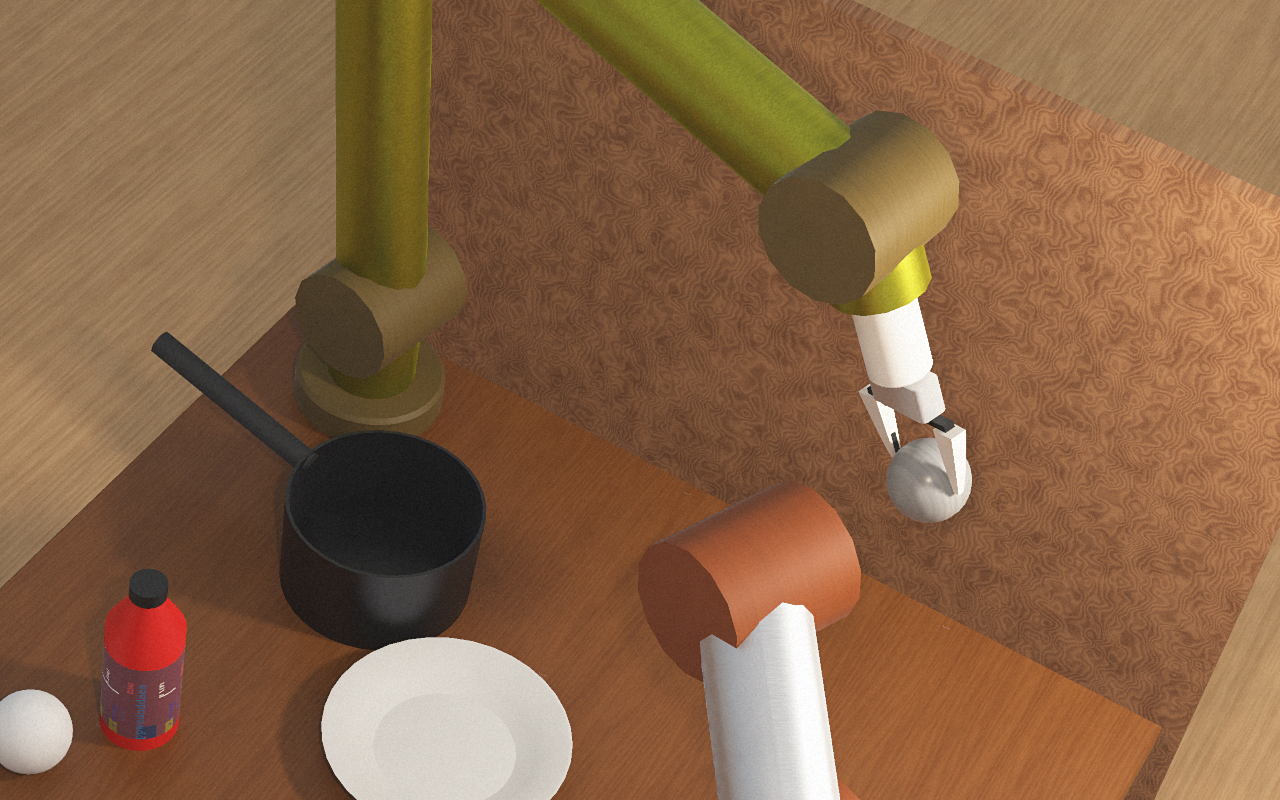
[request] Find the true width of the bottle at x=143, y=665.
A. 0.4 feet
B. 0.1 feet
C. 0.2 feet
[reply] C
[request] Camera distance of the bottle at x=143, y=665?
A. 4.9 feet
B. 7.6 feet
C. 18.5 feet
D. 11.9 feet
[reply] B
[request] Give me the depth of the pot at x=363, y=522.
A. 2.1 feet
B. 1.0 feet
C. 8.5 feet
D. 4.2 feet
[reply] C
